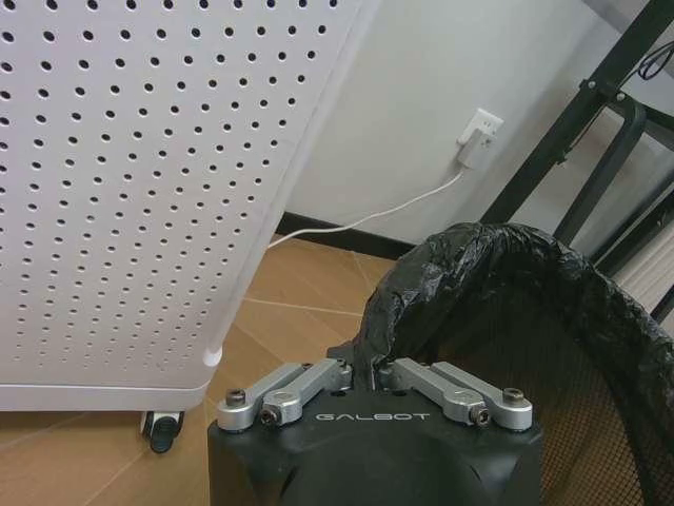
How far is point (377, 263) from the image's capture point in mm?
1084

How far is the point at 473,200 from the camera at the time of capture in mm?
1078

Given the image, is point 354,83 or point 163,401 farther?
point 354,83

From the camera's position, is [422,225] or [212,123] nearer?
[212,123]

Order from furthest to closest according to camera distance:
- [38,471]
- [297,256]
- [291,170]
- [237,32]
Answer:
[297,256] → [38,471] → [291,170] → [237,32]

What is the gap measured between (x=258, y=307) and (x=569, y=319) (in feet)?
1.834

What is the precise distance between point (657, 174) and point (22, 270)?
5.006ft

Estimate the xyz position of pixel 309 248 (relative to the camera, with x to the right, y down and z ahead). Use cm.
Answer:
(-6.7, -2.4, 98.7)

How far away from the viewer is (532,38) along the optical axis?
0.835 m

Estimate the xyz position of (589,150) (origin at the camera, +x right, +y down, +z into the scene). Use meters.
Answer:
(0.661, -0.283, 1.081)

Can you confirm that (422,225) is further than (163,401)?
Yes

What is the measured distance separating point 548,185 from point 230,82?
1075mm

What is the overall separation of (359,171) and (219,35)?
0.693 m

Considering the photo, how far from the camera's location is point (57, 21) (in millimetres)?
220

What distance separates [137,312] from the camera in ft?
1.178

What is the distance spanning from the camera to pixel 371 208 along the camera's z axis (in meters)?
1.002

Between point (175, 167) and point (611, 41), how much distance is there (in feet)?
3.328

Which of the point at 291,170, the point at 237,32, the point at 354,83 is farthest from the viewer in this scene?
the point at 354,83

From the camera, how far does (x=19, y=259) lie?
29.8 cm

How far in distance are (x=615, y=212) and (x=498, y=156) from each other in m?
0.566

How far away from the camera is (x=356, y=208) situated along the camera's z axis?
990 millimetres

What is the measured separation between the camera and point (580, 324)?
27.5 cm

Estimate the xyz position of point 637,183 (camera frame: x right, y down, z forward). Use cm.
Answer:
(89.8, -22.2, 122.9)
